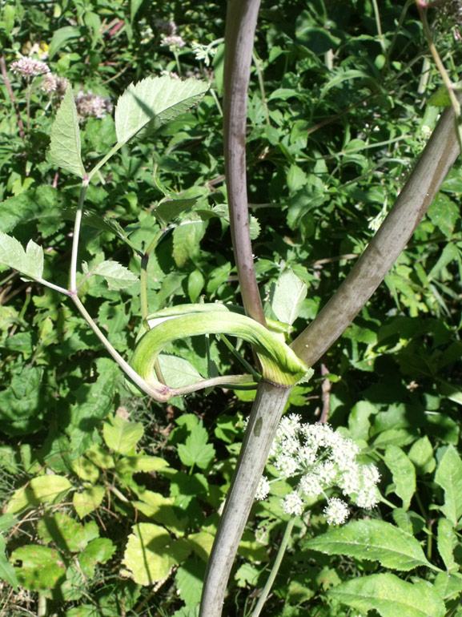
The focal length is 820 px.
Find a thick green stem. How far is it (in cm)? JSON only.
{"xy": [77, 236], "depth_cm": 53.1}
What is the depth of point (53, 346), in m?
1.11
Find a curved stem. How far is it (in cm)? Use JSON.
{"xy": [384, 242], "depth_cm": 50.4}
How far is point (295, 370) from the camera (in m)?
0.53
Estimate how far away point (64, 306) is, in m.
1.08
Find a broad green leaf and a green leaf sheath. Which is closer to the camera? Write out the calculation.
Broad green leaf: at (373, 544), depth ≈ 79.3 cm
Green leaf sheath: at (217, 324), depth ≈ 50.4 cm
Compare the depths: 50.4 < 79.3
Answer: green leaf sheath
